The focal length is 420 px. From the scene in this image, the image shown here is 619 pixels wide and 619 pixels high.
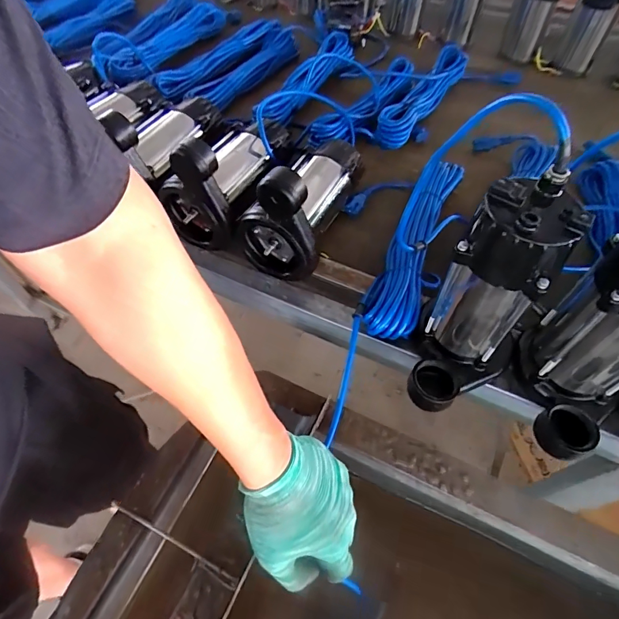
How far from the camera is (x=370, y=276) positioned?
0.610 m

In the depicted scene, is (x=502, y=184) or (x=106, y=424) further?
(x=106, y=424)

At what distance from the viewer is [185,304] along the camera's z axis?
0.280m

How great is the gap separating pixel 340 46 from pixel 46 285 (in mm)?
922

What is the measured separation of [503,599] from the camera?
0.556 metres

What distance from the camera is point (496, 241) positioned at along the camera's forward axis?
360 millimetres

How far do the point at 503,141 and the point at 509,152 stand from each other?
0.031m

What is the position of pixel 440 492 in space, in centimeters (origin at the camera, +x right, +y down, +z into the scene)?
(14.5, 20.2, 46.2)

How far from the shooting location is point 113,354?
11.57 inches

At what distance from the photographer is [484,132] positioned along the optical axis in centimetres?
81.1

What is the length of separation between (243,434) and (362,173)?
459 millimetres

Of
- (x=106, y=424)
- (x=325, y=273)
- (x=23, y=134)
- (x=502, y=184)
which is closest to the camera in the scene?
(x=23, y=134)

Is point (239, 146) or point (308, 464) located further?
point (239, 146)

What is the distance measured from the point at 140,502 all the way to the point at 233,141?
533mm

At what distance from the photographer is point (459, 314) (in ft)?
1.593

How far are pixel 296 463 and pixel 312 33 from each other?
0.925 meters

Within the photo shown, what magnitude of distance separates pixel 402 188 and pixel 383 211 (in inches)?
2.54

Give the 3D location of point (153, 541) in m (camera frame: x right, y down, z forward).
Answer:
(-0.180, 0.268, 0.483)

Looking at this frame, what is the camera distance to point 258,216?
1.773ft

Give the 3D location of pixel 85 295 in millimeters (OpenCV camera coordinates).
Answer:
(-140, -9, 260)

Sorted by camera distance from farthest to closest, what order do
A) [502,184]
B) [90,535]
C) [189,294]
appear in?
[90,535]
[502,184]
[189,294]

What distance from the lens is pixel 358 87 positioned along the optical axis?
2.890ft

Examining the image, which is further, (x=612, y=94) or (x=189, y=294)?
(x=612, y=94)
